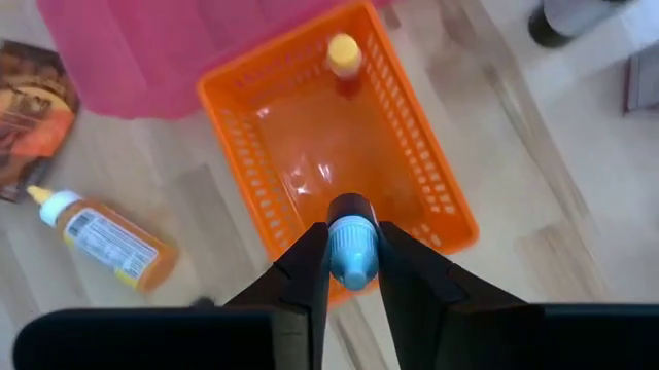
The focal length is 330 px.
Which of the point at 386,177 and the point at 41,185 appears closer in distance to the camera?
the point at 386,177

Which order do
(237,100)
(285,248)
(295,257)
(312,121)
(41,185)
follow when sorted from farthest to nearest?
(41,185), (312,121), (237,100), (285,248), (295,257)

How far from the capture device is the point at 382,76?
212 mm

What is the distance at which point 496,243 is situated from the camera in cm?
23.4

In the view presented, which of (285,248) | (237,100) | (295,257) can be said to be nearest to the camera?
(295,257)

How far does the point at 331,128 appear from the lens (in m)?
0.244

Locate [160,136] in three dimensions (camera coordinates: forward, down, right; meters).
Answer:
(0.259, -0.036, -0.130)

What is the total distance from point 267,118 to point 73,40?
129 mm

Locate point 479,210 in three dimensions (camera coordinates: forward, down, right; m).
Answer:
(0.235, 0.019, 0.107)

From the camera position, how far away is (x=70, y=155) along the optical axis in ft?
0.874

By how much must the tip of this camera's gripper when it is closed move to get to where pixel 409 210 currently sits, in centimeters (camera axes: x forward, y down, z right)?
(12.8, 0.1, 4.7)

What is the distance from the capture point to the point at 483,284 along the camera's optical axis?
0.219ft

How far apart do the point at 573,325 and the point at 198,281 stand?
0.260 metres

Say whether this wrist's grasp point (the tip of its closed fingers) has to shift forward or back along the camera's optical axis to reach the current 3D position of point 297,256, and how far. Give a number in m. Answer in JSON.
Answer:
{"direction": "back", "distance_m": 0.029}

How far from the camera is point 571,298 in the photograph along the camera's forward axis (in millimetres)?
228

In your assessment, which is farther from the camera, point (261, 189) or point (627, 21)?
point (627, 21)

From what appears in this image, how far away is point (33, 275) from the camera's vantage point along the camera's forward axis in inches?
10.60

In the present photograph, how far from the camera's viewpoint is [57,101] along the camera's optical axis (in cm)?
26.4

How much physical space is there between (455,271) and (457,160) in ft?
0.594

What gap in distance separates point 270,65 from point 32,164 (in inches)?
8.03

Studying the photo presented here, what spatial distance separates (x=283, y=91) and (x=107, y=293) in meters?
0.210

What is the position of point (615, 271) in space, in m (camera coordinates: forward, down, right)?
(0.225, 0.061, 0.196)

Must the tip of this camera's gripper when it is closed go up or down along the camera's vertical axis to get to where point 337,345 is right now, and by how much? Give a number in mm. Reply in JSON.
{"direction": "down", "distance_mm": 101}

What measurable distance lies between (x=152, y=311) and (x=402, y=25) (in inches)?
9.96

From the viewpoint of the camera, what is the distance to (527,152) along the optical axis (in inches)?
9.12

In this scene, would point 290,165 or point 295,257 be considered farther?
point 290,165

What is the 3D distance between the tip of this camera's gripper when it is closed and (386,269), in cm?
1.9
